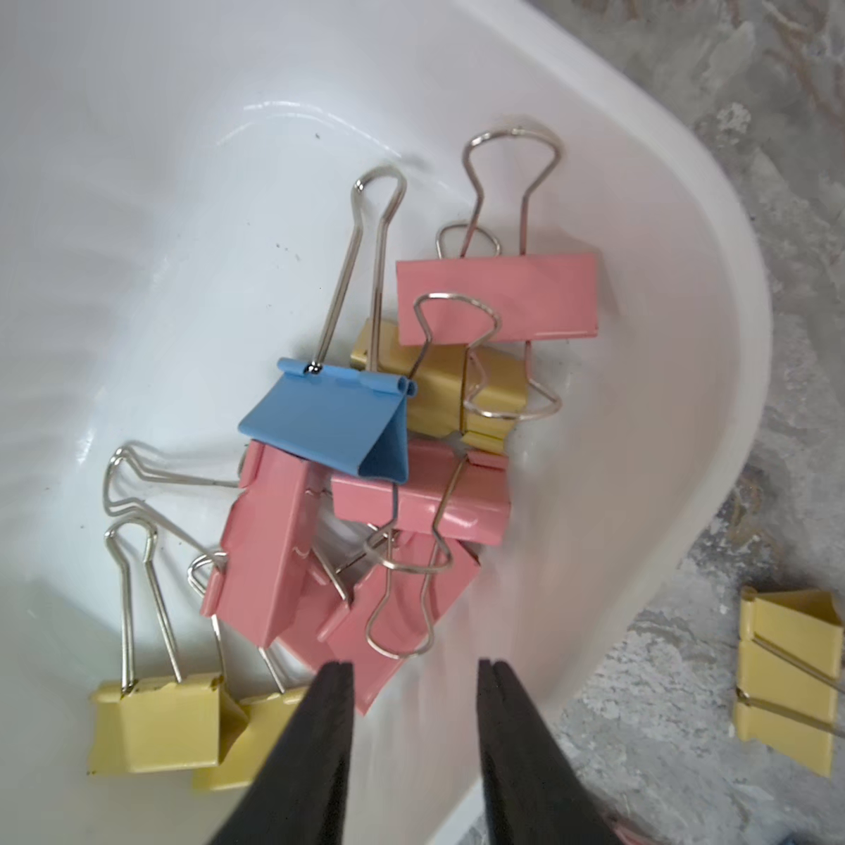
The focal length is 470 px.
### If a robot sorting these two by position mixed up its rule and ordered them right-to-left instead of left-to-right, which comes first, the blue clip seen at (331, 415) or the yellow clip seen at (158, 717)?
The blue clip.

### If y grows downward from the top of the photo, does the pink clip seen at (251, 596) have a smaller y than the blue clip seen at (331, 415)?
No.

### Suppose the wrist-camera picture is spun 180 degrees. Of the blue clip seen at (331, 415) or the pink clip seen at (251, 596), which ends up closer to the image's top?
The pink clip.

### After turning this image a quarter turn clockwise, is the yellow clip seen at (158, 717) below or above the blue clip seen at (331, 415)?
Above.

